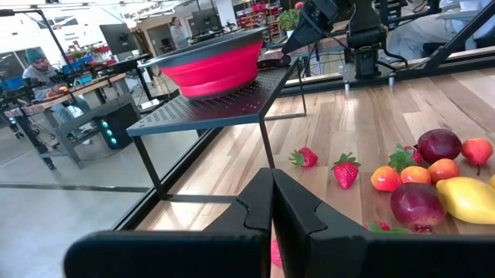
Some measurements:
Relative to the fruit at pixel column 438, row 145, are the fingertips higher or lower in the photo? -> Lower.
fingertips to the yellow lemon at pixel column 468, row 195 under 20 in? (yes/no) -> Yes.
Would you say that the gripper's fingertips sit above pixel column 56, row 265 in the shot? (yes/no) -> Yes.
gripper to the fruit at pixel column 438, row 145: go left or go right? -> Right.
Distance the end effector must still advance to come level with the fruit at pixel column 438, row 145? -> Approximately 21.6 cm.
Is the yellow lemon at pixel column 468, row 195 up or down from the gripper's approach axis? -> Down.
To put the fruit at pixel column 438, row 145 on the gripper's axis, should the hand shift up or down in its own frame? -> Down.
